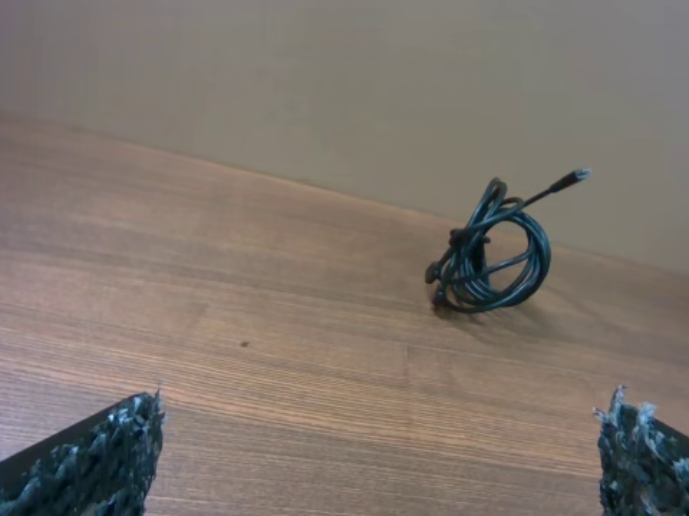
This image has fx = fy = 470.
How long would a straight line from the surface at x=622, y=115 to the surface at x=336, y=214 be? Use a full sentence.
The vector from the surface at x=622, y=115 to the surface at x=336, y=214 has a length of 0.376 m.
How far is the surface at x=583, y=211 located from the surface at x=236, y=232? Use a full sentence.
The vector from the surface at x=583, y=211 to the surface at x=236, y=232 has a length of 0.462 m.
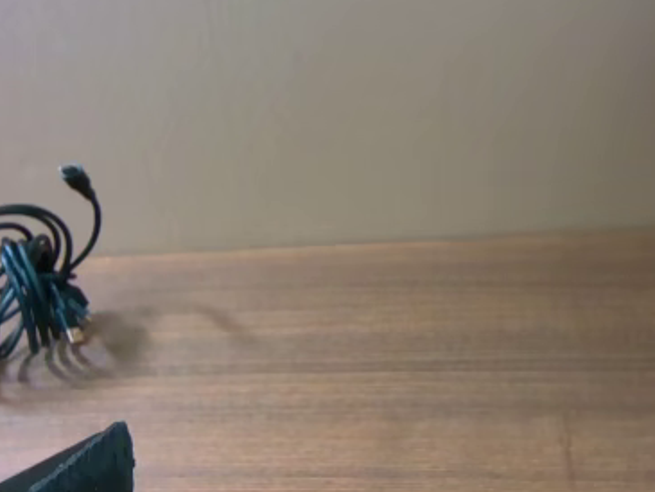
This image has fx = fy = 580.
How long would a straight line from the surface at x=334, y=250 to the surface at x=648, y=390 be? Use a full sentence.
The vector from the surface at x=334, y=250 to the surface at x=648, y=390 has a length of 0.353 m.
How far is the surface at x=101, y=228 located from the surface at x=200, y=478? Use a full sentence.
The vector from the surface at x=101, y=228 to the surface at x=200, y=478 has a length of 0.417 m.
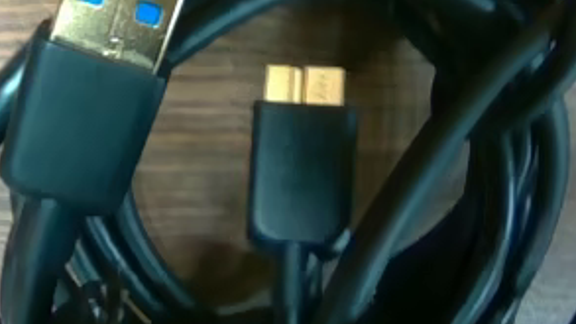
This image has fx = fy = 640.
How long would a straight line from the surface at x=111, y=146 to the surface at x=185, y=38 be? Use a full sentence.
The vector from the surface at x=111, y=146 to the surface at x=185, y=38 has a length of 0.020 m.
How far is the surface at x=238, y=83 located from the surface at x=109, y=311? Use a full sentence.
The vector from the surface at x=238, y=83 to the surface at x=109, y=311 has a length of 0.062 m.
